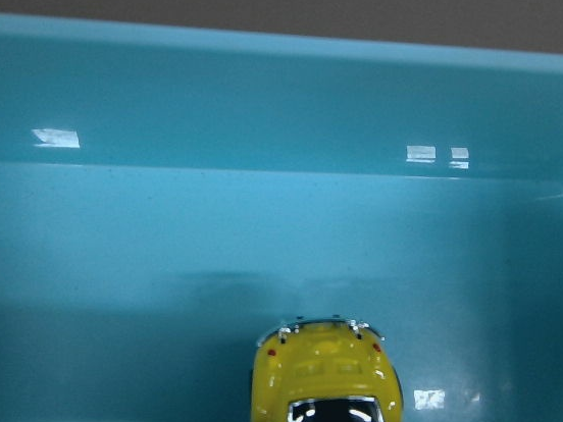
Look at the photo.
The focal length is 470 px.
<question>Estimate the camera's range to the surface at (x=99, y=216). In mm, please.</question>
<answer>Roughly 184mm from the viewpoint.</answer>
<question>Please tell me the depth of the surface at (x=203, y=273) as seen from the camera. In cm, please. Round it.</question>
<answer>It's 19cm away.</answer>
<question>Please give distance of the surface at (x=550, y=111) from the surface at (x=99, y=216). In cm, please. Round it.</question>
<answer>Best guess: 16cm.</answer>
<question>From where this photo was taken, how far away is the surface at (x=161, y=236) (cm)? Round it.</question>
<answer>Looks like 19cm.</answer>
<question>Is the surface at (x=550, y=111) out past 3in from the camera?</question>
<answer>yes</answer>
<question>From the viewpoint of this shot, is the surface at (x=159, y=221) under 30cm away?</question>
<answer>yes</answer>
